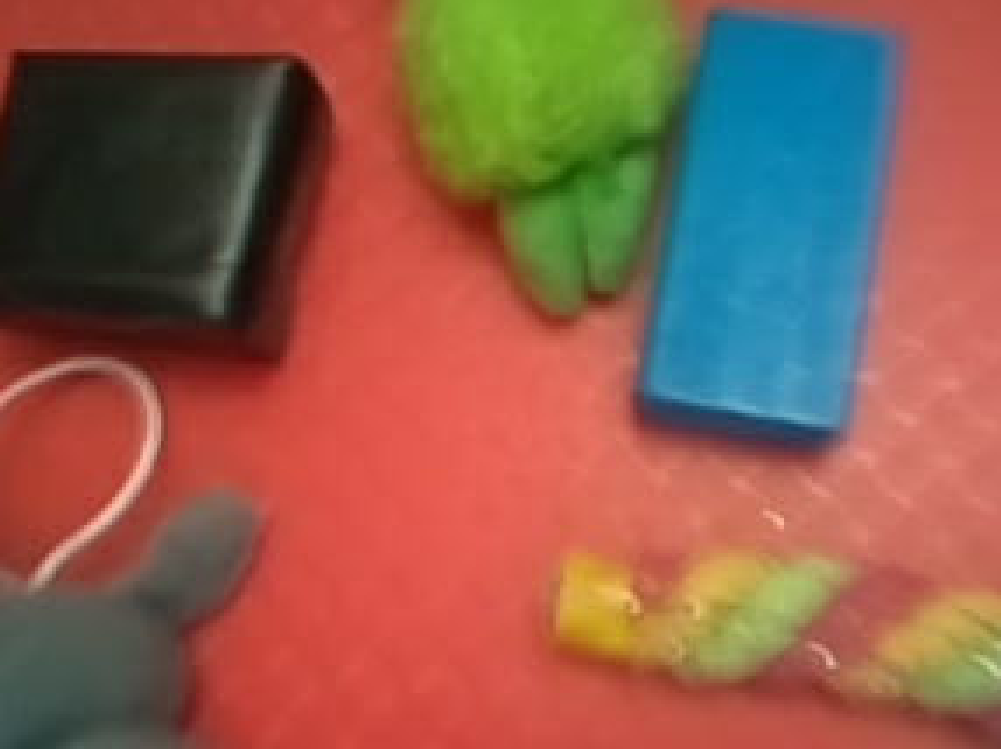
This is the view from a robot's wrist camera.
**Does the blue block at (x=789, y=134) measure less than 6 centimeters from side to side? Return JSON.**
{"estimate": true}

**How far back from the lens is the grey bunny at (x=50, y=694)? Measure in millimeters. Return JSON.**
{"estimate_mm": 145}

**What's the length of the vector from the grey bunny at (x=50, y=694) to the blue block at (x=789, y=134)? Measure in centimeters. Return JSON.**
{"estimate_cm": 12.4}

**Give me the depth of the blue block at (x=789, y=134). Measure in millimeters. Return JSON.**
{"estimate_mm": 161}

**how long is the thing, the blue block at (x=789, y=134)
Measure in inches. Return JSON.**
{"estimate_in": 2.4}

